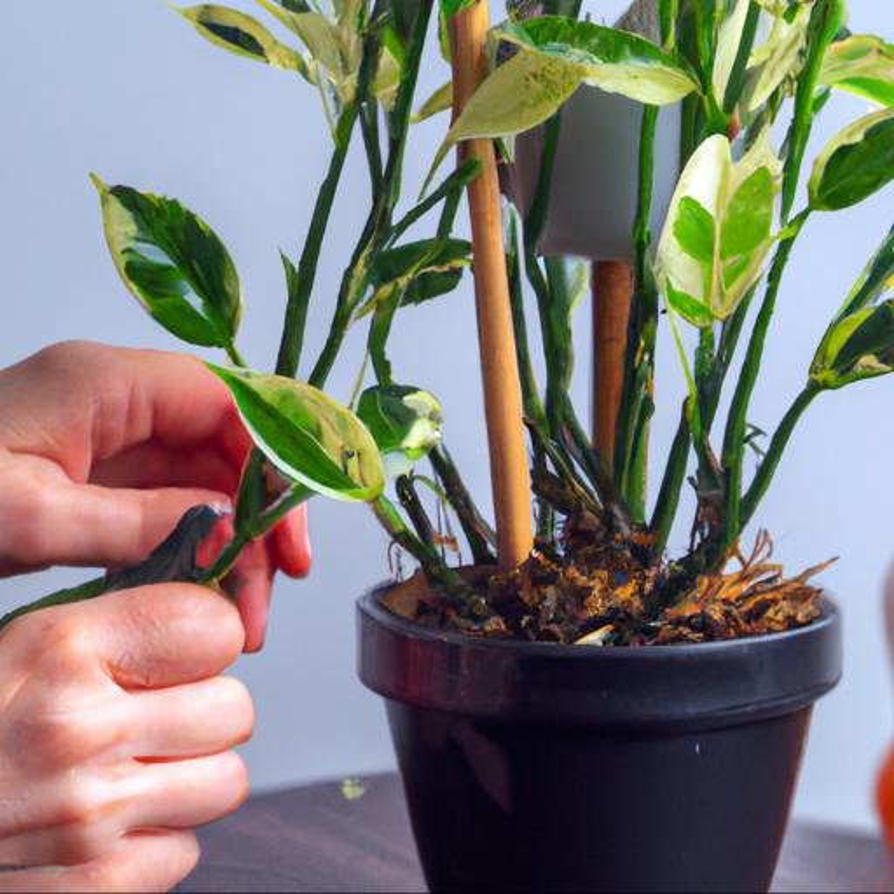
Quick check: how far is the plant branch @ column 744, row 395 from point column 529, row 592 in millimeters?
86 mm

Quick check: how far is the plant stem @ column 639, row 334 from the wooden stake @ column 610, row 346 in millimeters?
33 mm

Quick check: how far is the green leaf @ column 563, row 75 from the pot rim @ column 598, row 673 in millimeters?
163 mm

